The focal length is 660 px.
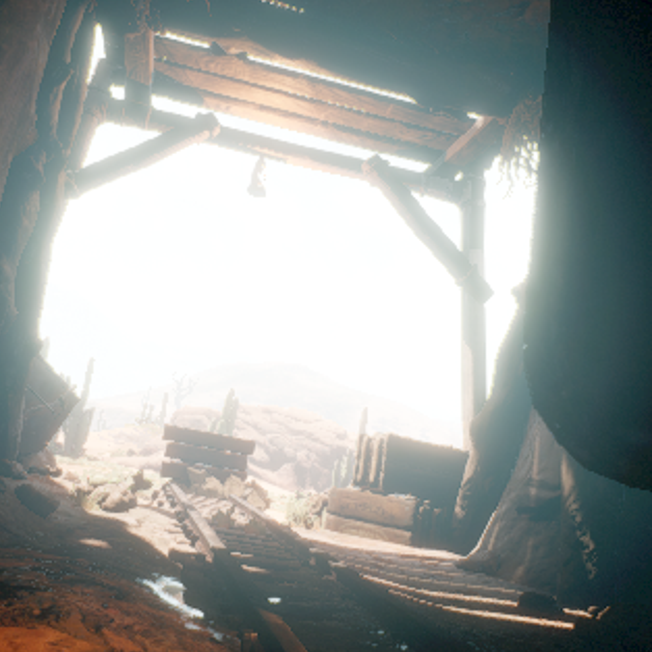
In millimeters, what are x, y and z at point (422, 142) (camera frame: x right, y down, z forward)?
(1098, -2168, 7862)

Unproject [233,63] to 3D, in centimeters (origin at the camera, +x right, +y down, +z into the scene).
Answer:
(-98, -274, 673)

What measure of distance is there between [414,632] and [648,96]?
8.43 feet

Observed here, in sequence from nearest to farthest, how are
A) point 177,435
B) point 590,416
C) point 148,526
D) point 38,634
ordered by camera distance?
point 590,416 → point 38,634 → point 148,526 → point 177,435

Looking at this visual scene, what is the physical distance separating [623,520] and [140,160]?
5.73m

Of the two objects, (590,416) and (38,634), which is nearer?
(590,416)

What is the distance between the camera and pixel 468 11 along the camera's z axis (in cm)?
522

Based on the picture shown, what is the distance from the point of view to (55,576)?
2307mm

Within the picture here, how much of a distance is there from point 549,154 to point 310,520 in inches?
266

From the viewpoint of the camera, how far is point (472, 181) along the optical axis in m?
8.43

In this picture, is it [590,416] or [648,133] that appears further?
[590,416]

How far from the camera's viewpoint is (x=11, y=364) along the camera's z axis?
5700 millimetres

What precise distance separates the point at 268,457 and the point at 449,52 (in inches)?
1255

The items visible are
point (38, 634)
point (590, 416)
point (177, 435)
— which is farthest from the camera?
point (177, 435)

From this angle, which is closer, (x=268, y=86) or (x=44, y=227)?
(x=44, y=227)

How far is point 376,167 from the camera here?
794cm

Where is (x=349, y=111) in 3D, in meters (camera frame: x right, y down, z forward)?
(0.24, -2.42, 7.41)

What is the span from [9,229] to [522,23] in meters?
4.17

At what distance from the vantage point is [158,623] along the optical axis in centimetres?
211

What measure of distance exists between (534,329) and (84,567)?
246cm

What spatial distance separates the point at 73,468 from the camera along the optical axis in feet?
57.7

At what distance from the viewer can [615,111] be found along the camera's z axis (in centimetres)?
79

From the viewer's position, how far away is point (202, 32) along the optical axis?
541 centimetres
